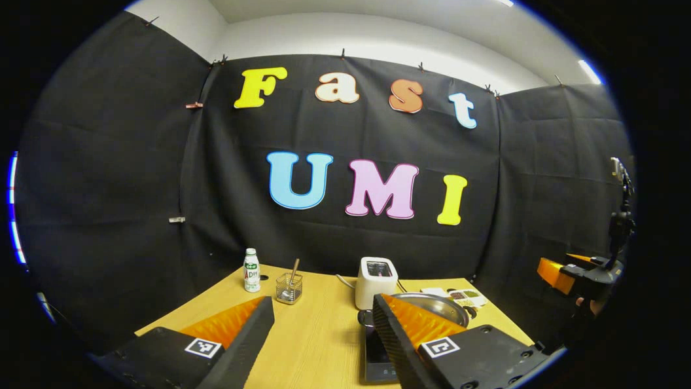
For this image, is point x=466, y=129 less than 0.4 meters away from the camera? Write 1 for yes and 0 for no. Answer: 0
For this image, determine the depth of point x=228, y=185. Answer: 0.972 meters
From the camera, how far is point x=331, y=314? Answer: 0.614 meters
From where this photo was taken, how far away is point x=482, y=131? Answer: 1.101 meters
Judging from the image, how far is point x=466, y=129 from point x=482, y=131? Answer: 0.146 meters
